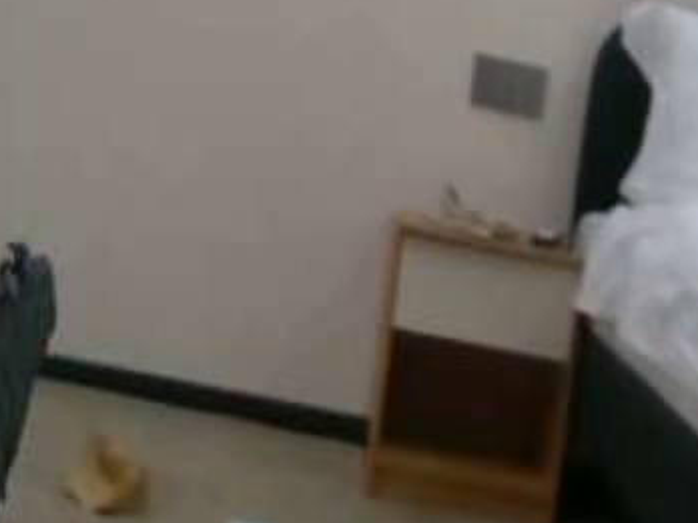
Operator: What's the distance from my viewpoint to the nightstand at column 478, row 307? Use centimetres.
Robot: 197.5
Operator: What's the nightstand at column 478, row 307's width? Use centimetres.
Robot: 40.5
